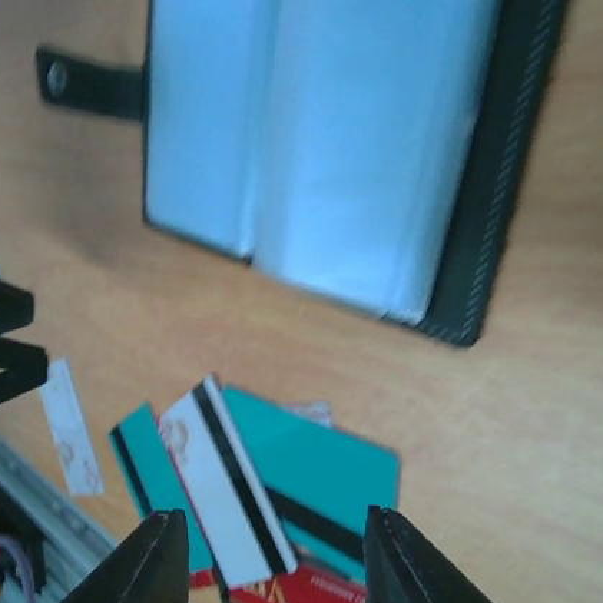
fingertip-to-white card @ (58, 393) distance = 0.296 metres
